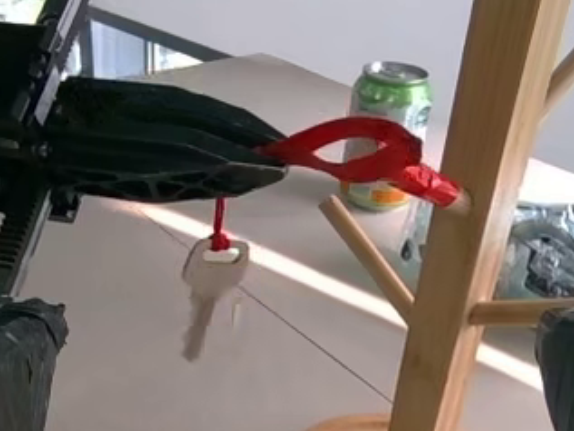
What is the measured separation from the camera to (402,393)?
0.863 ft

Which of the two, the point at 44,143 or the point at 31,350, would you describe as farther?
the point at 44,143

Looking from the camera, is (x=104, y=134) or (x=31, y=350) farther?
(x=104, y=134)

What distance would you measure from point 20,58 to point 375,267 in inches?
4.96

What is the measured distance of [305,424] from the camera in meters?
0.367

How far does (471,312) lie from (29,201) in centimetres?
14.4

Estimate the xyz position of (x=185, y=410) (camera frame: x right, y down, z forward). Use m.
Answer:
(-0.054, 0.103, 0.369)

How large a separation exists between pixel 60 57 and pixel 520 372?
1.056 feet

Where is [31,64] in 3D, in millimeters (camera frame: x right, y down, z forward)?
(-72, -42, 198)

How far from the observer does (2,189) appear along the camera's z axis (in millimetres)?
210

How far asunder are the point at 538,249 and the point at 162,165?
0.349 m

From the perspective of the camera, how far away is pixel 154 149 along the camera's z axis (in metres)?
0.200

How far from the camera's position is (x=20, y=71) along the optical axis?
0.647 ft

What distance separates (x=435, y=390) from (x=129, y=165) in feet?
0.436

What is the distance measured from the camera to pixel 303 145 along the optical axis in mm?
203

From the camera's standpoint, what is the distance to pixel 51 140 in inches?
7.98

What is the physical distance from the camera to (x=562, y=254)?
0.482 m

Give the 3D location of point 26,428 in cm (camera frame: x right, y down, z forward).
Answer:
(-3.2, 2.6, 8.3)

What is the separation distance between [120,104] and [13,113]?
0.102ft

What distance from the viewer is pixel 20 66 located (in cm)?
19.8
